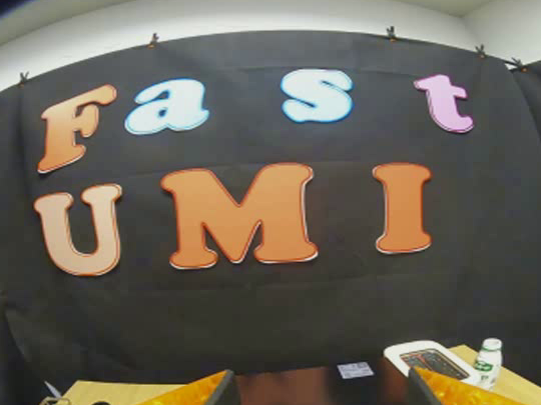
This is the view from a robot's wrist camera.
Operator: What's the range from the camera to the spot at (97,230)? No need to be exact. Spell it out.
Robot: eighty-seven centimetres
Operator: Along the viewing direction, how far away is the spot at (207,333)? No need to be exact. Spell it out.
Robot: eighty-three centimetres
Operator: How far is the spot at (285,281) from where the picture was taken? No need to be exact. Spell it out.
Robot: eighty-five centimetres
